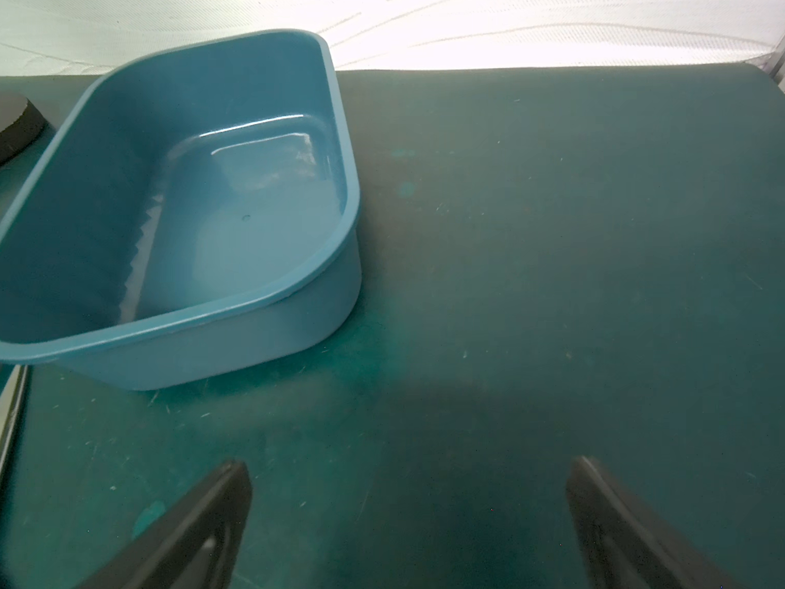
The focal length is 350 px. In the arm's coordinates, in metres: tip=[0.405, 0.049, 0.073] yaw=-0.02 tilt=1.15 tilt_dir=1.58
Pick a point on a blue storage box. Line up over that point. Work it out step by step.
Blue storage box: pixel (168, 262)
Spot straight below the gripper: (411, 526)
Offset right in the image ≈ -0.154 m
Offset up in the image ≈ 0.135 m
Image right, in the arm's axes = (cos(yaw), sin(yaw)) = (cos(-0.02), sin(-0.02)) = (1.000, -0.020)
Image up, in the arm's axes = (-sin(yaw), cos(yaw)) = (0.020, 1.000)
Move = offset right × image right + offset up × image up = -0.154 × (1.000, -0.020) + 0.135 × (0.020, 1.000) = (-0.151, 0.138) m
Target = tip + move = (0.405, 0.049) + (-0.151, 0.138) = (0.254, 0.187) m
Length of the move = √((-0.151)² + 0.138²) = 0.205 m
Lined up to begin with (within 0.02 m)? 0.205 ≥ 0.02, so no
